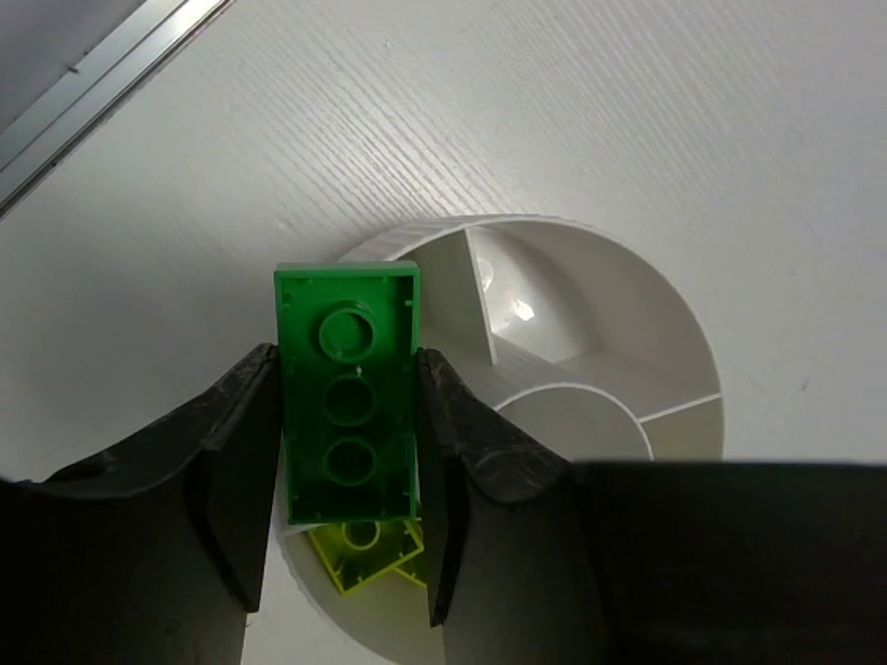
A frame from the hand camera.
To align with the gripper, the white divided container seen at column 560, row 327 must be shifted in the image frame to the left.
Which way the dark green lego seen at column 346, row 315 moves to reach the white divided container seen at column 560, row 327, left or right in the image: right.
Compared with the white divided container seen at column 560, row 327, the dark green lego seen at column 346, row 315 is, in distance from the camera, closer.
